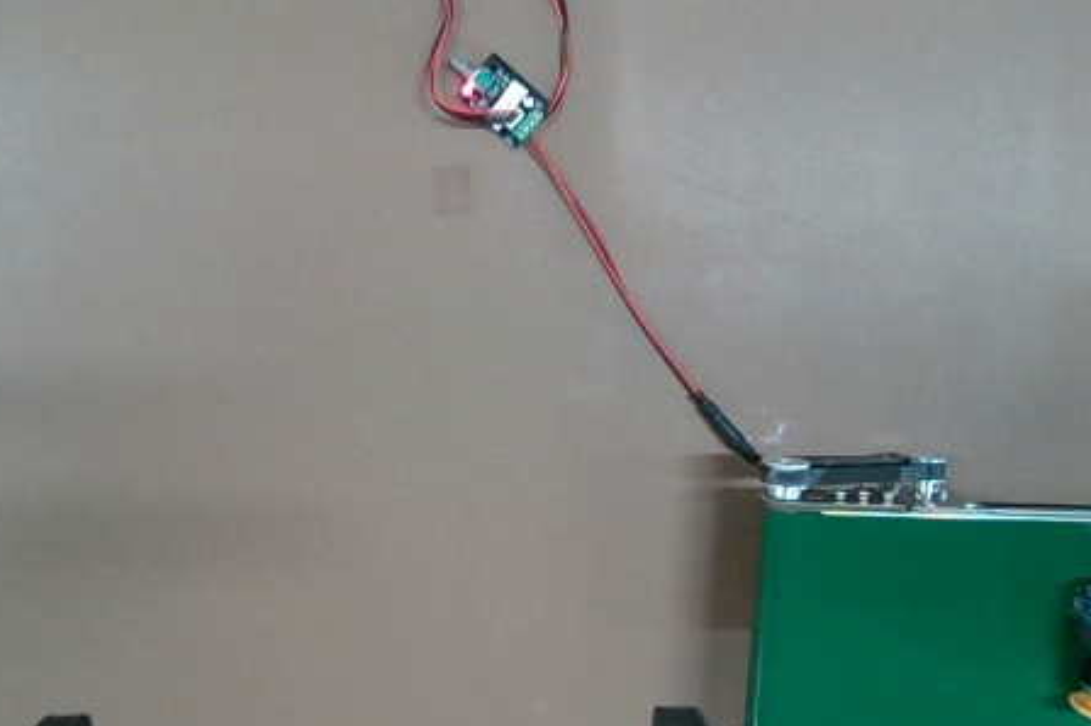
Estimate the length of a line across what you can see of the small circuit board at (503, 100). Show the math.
True size ≈ 5.8 cm
Opposite edges: (463, 63), (533, 127)
Size in pixels = √((533 - 463)² + (127 - 63)²) = 95 px
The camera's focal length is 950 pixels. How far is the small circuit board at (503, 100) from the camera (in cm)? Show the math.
Depth = focal length · true size / size in pixels = 950 · 5.8 / 95 = 58.0 cm
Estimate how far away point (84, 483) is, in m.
0.603
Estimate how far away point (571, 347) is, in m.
0.600
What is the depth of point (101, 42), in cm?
57.0
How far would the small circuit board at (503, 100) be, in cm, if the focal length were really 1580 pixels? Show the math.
Depth = focal length · true size / size in pixels = 1580 · 5.8 / 95 = 96.5 cm
